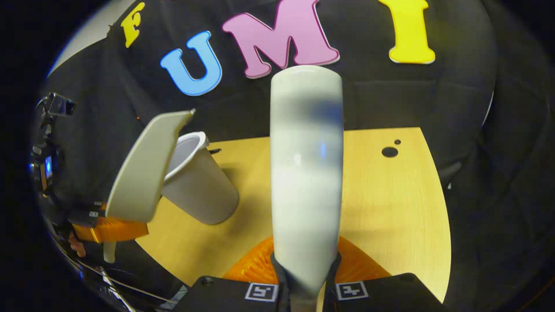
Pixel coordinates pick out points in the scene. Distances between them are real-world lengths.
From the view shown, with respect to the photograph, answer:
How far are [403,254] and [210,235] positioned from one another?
0.433 metres

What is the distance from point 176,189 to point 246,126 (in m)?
0.431

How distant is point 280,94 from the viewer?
0.290 feet

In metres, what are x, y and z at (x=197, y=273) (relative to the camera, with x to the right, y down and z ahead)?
(-0.204, 0.308, 0.325)

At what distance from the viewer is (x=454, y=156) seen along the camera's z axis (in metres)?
0.443

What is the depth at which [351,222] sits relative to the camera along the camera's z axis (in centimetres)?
31.9

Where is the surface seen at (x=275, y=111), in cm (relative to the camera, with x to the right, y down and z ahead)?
(-0.1, -2.6, 9.1)

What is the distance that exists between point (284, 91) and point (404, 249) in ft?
1.102

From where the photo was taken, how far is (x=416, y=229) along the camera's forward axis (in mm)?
243

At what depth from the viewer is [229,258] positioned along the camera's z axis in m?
0.340

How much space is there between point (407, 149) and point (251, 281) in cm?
50.4

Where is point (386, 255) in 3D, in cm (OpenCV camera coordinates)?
(18.1, 19.6, 23.2)

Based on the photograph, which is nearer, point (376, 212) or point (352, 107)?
point (376, 212)

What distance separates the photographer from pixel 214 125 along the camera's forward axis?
76.1 centimetres

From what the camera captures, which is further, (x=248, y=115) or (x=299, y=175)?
(x=248, y=115)

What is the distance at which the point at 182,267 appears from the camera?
345 millimetres

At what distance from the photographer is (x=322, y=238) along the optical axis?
8.6cm

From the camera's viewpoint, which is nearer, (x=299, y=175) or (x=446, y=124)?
(x=299, y=175)

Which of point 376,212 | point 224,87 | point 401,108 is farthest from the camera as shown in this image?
point 224,87

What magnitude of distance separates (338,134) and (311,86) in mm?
30

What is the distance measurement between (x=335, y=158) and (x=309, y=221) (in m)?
0.038

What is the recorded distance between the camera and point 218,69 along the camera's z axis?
0.551 meters

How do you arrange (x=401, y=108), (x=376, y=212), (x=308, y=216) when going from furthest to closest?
(x=401, y=108) > (x=376, y=212) > (x=308, y=216)
